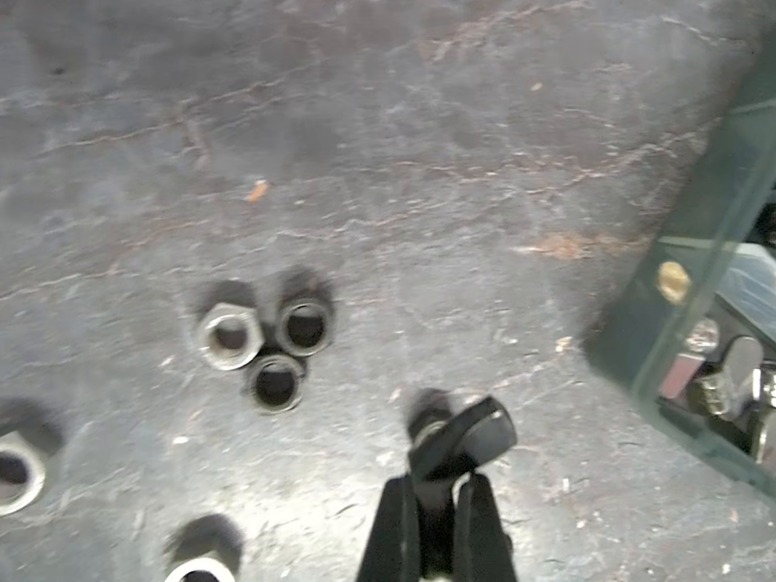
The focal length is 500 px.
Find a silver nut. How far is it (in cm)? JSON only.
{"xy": [229, 330], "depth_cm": 18.4}
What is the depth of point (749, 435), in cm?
23.5
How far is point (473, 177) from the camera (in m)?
0.21
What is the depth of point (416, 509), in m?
0.09
